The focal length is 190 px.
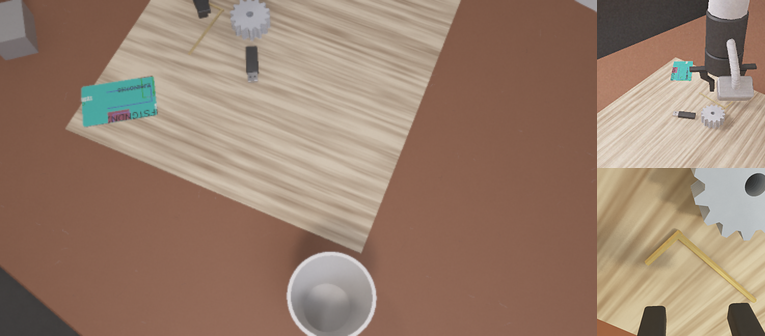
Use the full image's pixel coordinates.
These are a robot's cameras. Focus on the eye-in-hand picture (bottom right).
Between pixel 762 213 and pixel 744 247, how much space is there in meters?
0.04

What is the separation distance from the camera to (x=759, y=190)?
7.8 cm

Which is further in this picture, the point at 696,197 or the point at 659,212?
the point at 659,212

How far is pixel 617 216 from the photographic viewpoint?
0.10 m

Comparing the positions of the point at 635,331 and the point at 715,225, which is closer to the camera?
the point at 715,225

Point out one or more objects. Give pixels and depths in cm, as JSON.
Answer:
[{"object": "hex key", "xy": [702, 256], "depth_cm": 11.1}, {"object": "gear", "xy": [740, 206], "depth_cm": 7.8}]

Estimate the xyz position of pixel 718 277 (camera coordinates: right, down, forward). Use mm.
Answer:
(25, 17, 124)

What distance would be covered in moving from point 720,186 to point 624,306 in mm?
105

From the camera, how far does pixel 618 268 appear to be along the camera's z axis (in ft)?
0.39

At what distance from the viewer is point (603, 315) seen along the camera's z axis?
140mm

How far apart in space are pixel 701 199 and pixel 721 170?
0.041 ft

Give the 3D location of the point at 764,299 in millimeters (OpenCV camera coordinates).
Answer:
(60, 34, 136)

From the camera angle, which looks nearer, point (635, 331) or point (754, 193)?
point (754, 193)

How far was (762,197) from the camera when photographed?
0.08 metres

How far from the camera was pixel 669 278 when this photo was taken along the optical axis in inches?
4.86

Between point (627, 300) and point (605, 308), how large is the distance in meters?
0.02

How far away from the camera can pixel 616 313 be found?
14.0 cm

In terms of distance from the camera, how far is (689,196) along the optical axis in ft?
0.31
